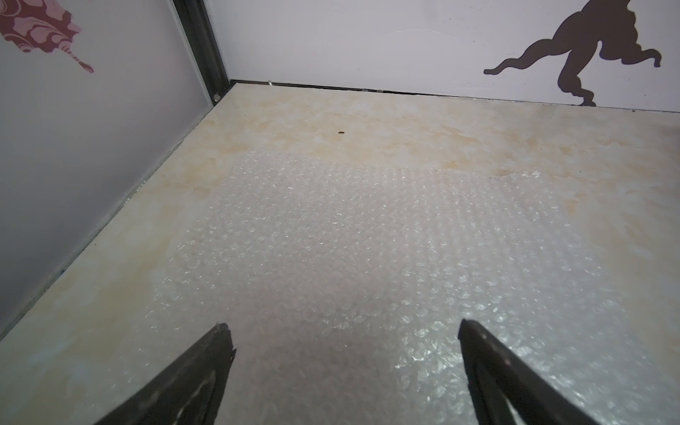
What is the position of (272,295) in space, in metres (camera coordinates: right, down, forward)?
(-0.049, 0.059, 0.168)

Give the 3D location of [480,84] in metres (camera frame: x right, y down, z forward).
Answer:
(0.238, -0.195, 0.406)

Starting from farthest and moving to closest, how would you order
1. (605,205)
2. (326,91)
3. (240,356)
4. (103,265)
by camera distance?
(326,91) → (605,205) → (103,265) → (240,356)

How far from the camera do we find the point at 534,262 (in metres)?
0.19

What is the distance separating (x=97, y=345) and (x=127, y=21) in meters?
0.33

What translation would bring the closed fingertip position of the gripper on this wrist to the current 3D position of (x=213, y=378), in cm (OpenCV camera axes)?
(-4.6, 0.7, -1.1)

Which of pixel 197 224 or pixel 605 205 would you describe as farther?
pixel 605 205

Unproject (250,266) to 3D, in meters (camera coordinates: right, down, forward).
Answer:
(-0.070, 0.043, 0.183)

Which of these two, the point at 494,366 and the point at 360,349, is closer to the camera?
the point at 494,366

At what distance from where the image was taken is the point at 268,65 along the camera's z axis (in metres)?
0.43

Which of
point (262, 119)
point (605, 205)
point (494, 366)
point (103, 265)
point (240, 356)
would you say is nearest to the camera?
point (494, 366)

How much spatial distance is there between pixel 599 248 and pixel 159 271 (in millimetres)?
359

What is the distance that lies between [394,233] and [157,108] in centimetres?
35.4

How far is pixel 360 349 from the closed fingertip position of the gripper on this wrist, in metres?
0.06

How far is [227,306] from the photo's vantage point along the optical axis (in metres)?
0.16

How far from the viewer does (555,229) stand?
21.2 centimetres

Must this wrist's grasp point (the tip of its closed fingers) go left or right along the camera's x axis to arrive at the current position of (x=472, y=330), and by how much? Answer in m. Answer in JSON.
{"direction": "right", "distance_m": 0.048}

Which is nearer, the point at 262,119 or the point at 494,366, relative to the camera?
the point at 494,366

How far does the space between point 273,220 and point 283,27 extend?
338 mm

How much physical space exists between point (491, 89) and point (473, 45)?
0.08 meters

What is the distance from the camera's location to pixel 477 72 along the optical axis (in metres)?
0.40

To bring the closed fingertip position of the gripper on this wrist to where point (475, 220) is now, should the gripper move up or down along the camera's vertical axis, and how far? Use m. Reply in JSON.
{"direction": "up", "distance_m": 0.039}

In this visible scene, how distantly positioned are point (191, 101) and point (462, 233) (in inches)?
16.57

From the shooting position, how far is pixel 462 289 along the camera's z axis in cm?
17.3

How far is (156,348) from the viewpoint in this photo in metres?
0.15

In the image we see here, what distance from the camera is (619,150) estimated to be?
299 millimetres

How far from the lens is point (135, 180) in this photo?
298 mm
